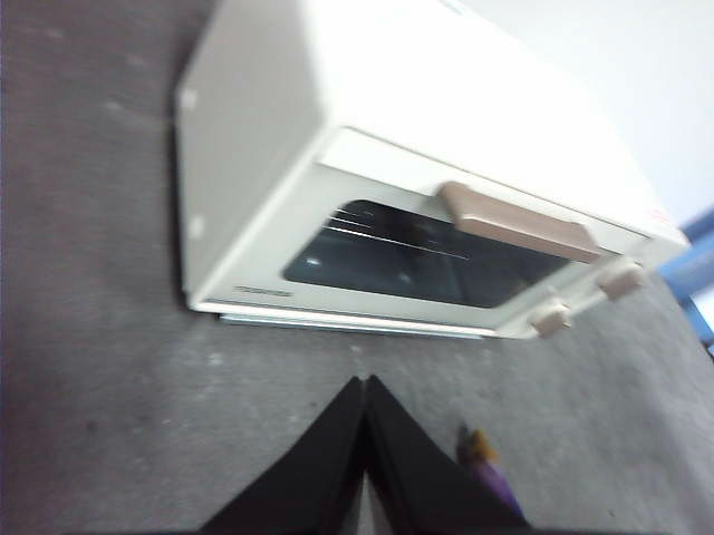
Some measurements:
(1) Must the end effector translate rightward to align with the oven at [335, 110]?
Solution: No.
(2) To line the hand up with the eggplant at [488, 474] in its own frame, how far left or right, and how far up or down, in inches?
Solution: Right 3.9 inches; down 9.0 inches.
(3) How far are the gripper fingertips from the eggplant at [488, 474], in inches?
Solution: 13.1 inches.
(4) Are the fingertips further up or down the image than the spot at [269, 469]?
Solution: Up.
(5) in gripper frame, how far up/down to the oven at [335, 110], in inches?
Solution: Up 2.3 inches.
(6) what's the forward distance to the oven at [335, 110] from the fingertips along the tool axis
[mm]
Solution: 126 millimetres.
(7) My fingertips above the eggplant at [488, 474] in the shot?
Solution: Yes.
